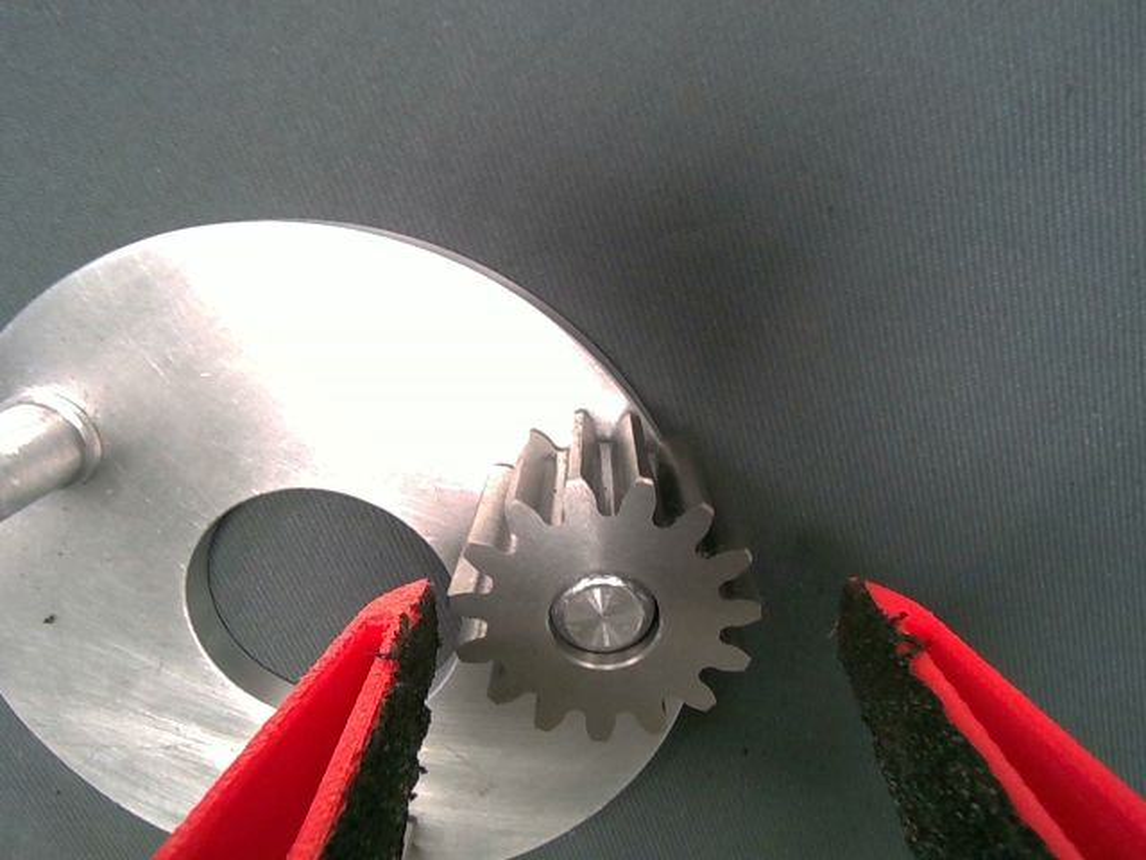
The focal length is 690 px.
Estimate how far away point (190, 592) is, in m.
0.12
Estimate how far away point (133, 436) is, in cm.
10.8
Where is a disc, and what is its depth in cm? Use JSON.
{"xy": [269, 357], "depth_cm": 10.3}
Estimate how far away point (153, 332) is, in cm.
10.3
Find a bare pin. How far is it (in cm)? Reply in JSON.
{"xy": [36, 448], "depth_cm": 10.0}
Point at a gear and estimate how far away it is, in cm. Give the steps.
Position in the image: (606, 610)
Edges: (495, 473), (680, 700)
Span in the image = √((680 - 495)² + (700 - 473)²) = 293 px
Physical span ≈ 4.2 cm
Depth = focal length × physical span / span in the image = 690 × 4.2 / 293 = 9.9 cm
